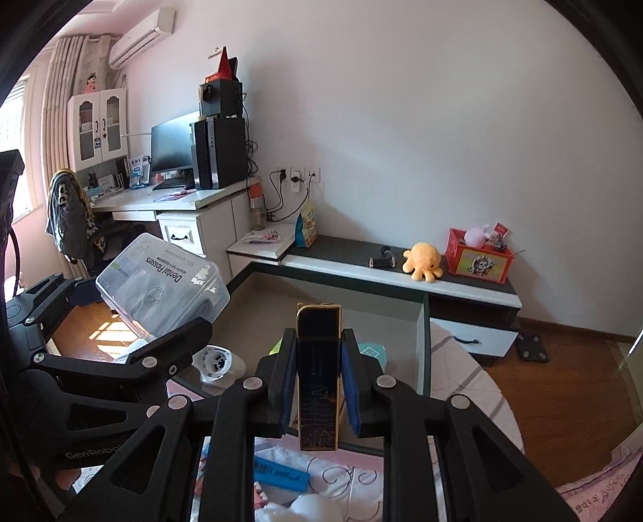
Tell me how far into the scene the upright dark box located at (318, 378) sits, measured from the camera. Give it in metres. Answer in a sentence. The estimated depth of the upright dark box located at (318, 378) from the camera is 0.106 m.
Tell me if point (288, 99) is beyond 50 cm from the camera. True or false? True
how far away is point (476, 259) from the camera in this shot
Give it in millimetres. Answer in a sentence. Point (476, 259) has a depth from the camera of 984 mm.
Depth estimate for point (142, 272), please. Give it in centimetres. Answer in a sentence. From the lens, point (142, 272) is about 12.0 cm away.
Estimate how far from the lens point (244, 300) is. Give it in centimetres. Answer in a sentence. Point (244, 300) is at a depth of 37.6 cm.
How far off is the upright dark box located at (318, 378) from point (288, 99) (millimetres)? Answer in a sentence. The vector from point (288, 99) to the upright dark box located at (318, 378) has a length of 1384 mm.
